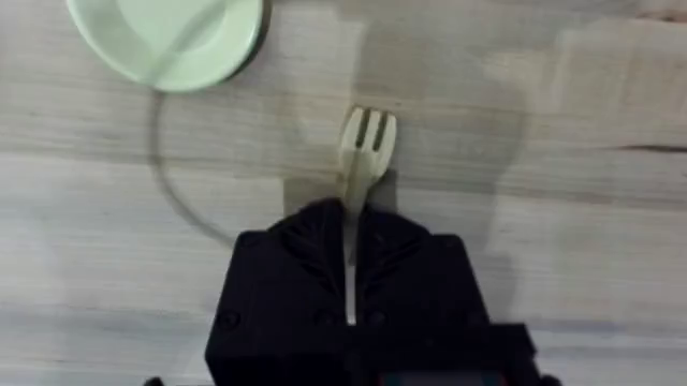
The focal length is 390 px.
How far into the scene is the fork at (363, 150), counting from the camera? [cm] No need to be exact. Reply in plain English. About 20 centimetres.
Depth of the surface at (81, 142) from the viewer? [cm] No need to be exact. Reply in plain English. I'd say 19 centimetres.
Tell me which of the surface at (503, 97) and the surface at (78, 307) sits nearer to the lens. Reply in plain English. The surface at (503, 97) is nearer the lens.
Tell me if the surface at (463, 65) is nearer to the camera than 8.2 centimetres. no
